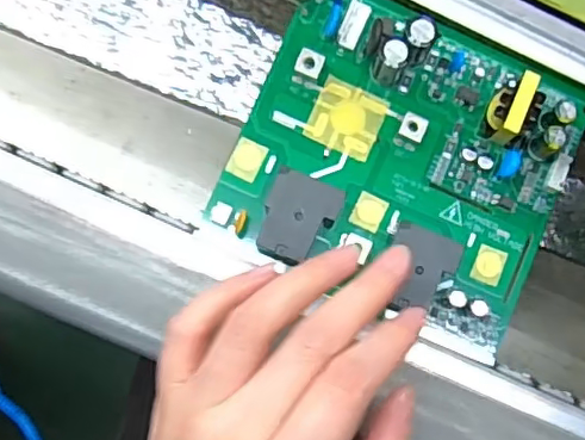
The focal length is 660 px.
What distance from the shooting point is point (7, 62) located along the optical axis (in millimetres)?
375

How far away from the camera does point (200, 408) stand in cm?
20.6

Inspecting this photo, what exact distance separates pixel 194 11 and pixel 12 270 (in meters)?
0.188

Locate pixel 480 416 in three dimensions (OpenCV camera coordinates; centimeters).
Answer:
(7.3, 7.6, 24.9)

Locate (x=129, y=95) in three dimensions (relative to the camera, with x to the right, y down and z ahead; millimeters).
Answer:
(-89, -68, 381)

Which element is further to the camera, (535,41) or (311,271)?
(535,41)

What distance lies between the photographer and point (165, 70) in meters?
0.371

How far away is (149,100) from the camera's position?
38.2cm

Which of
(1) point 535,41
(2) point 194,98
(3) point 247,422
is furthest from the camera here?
(2) point 194,98

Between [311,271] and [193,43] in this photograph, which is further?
[193,43]

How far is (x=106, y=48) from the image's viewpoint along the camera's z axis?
373 millimetres

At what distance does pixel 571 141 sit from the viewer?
0.899ft

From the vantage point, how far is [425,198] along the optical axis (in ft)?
0.884

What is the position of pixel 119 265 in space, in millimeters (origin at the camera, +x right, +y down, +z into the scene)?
(-63, 17, 251)

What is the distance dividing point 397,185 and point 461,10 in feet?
0.261

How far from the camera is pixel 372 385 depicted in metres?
0.196

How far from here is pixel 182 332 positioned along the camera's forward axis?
216 mm

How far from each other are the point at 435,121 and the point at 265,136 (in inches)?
2.78

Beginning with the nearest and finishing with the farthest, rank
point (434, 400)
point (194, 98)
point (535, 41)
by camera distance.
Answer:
point (434, 400)
point (535, 41)
point (194, 98)

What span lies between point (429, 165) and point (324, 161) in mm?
44

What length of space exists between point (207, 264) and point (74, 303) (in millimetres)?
49

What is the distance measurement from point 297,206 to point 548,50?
12.8 centimetres

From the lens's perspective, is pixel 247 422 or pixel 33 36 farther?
pixel 33 36
